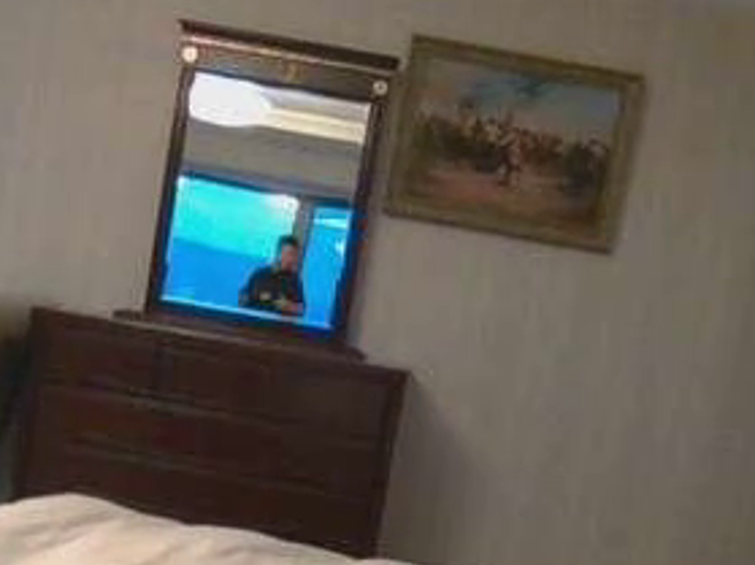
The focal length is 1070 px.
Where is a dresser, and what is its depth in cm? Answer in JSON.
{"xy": [209, 428], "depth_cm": 320.8}
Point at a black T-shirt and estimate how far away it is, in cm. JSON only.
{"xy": [269, 282], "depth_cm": 361.0}
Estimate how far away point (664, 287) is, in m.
3.659
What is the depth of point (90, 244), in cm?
361.0
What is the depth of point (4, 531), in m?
1.489
